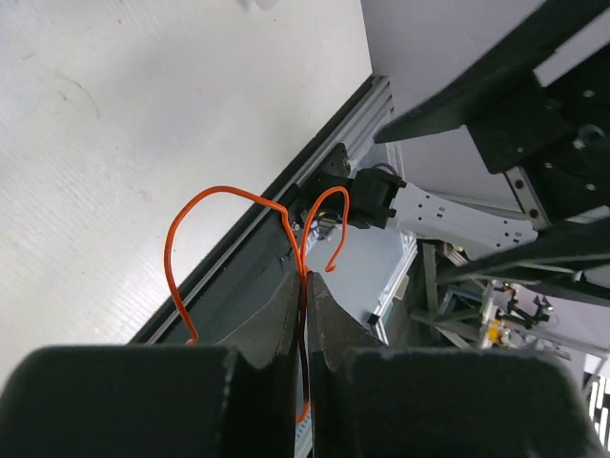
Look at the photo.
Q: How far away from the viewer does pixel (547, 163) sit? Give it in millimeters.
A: Approximately 223 mm.
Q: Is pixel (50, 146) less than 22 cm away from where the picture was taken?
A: No.
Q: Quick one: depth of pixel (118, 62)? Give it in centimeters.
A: Approximately 33.7 cm.
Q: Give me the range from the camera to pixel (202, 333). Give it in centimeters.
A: Approximately 49.6 cm.
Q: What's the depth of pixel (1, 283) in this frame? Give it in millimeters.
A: Approximately 302 mm.
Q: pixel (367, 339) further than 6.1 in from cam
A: No.
